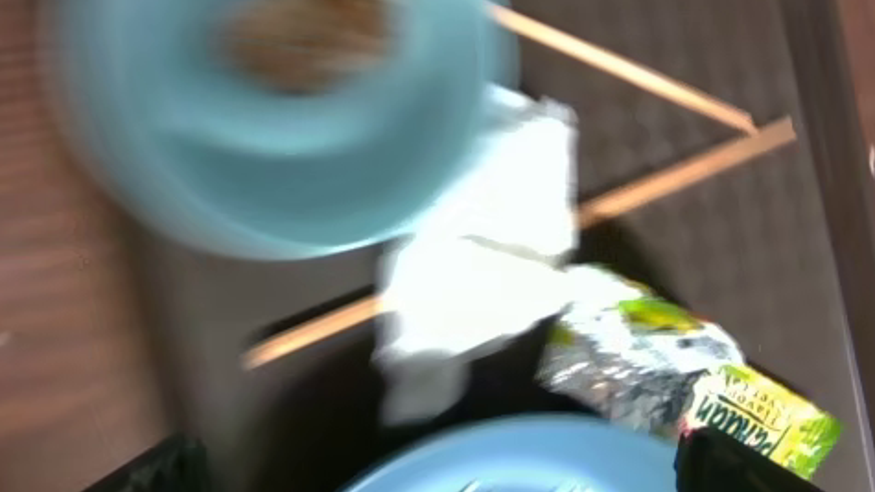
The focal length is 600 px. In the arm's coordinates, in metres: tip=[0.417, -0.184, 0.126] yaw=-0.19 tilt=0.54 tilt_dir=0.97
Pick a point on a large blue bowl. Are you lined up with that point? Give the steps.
Large blue bowl: at (268, 174)
Going straight down, the gripper lands at: (360, 352)
Gap right in the image ~ -0.033 m
Gap up in the image ~ 0.063 m
Image right, in the arm's axes = (cos(yaw), sin(yaw)) = (cos(-0.19), sin(-0.19)) = (0.982, -0.189)
Image up, in the arm's axes = (-sin(yaw), cos(yaw)) = (0.189, 0.982)
Move = gap right * image right + gap up * image up = -0.033 * (0.982, -0.189) + 0.063 * (0.189, 0.982) = (-0.020, 0.068) m
Goal = tip + move = (0.417, -0.184) + (-0.020, 0.068) = (0.397, -0.116) m
Distance to move = sqrt((-0.020)**2 + 0.068**2) = 0.071 m
Lined up (within 0.02 m)? 0.071 >= 0.02, so no
